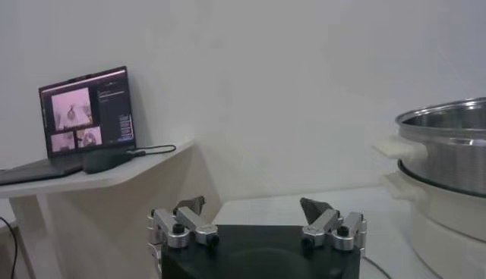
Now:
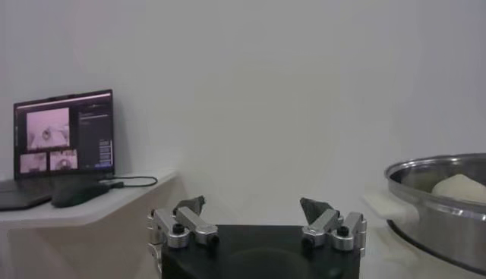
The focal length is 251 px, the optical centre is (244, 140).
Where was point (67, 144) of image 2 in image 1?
[90, 122]
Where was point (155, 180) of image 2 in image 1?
[174, 147]
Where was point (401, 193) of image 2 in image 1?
[411, 135]
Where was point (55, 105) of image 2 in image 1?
[75, 85]
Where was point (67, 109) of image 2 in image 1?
[86, 89]
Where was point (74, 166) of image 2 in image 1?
[99, 142]
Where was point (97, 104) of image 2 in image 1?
[113, 81]
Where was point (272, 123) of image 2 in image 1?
[284, 86]
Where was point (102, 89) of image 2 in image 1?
[116, 66]
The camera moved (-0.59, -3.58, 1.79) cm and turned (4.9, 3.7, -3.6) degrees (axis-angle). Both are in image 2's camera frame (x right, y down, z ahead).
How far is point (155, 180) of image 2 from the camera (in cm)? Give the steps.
Same point in image 1: (174, 147)
Lens distortion: small
With the camera's turn undone = (174, 147) rotated by (-4.9, -3.7, 3.6) degrees = (155, 164)
Disparity in y = 164 - 180 = -16 px
Pixels from centre = 164 - 140 = 24 px
Depth = (focal length × move down - pixels from centre × move ahead) / disparity = (251 × (-3.58) - 24 × 1.79) / (-16) = (-898.58 - 42.96) / (-16) = -941.54 / (-16) = 58.8 cm
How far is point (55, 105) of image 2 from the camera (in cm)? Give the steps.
Same point in image 1: (75, 85)
Lens distortion: small
With the camera's turn undone = (75, 85) rotated by (-4.9, -3.7, 3.6) degrees = (57, 94)
Disparity in y = 94 - 105 = -11 px
Pixels from centre = 94 - 140 = -46 px
Depth = (focal length × move down - pixels from centre × move ahead) / disparity = (251 × (-3.58) - (-46) × 1.79) / (-11) = (-898.58 - (-82.34)) / (-11) = -816.24 / (-11) = 74.2 cm
